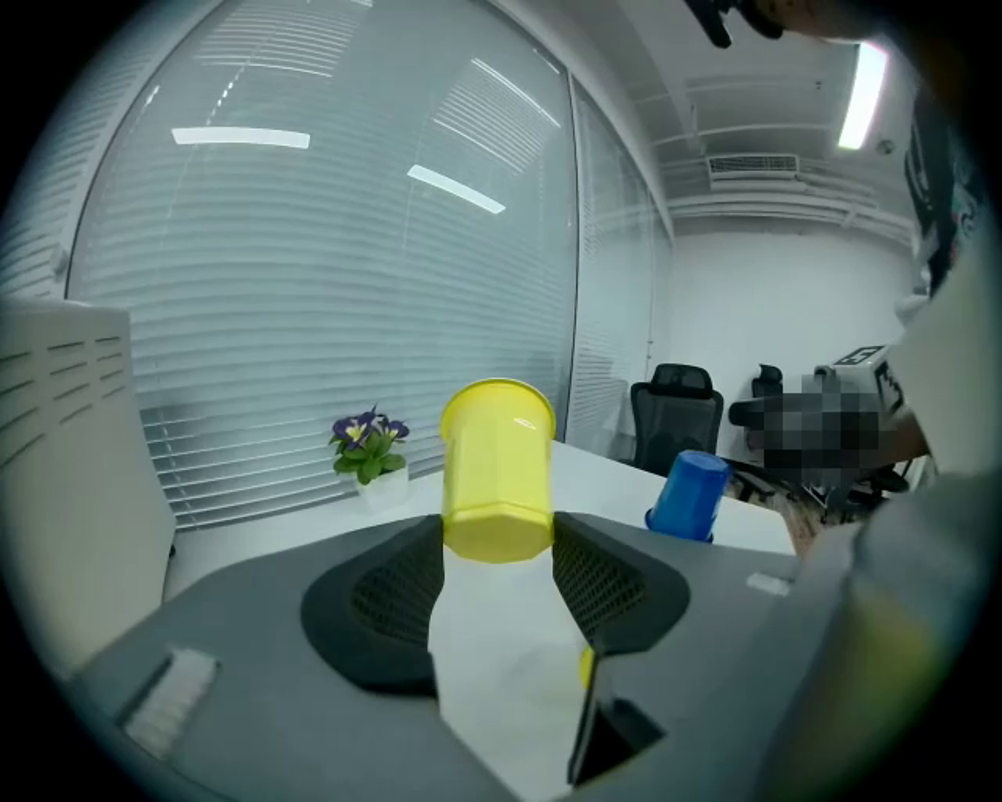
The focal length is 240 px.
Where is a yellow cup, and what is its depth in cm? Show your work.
Location: (498, 425)
Opposite edges: (497, 379), (497, 561)
Apparent span = 561 - 379 = 182 px
Actual span: about 8.9 cm
Distance from the camera = focal length * actual span / apparent span = 240 * 8.9 / 182 = 11.7 cm
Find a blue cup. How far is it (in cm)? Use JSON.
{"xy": [683, 511], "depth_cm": 16.7}
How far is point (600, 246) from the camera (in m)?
0.779
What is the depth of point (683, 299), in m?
1.988
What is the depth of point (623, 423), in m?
1.278
